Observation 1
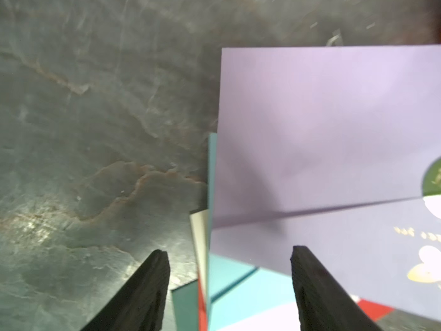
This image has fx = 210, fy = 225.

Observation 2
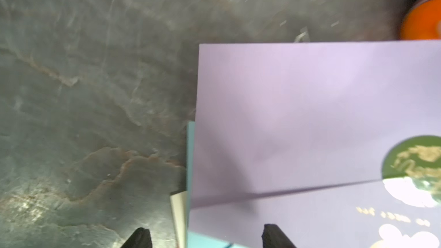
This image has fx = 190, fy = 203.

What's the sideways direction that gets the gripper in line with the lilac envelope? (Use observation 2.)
right

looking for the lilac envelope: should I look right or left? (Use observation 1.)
right

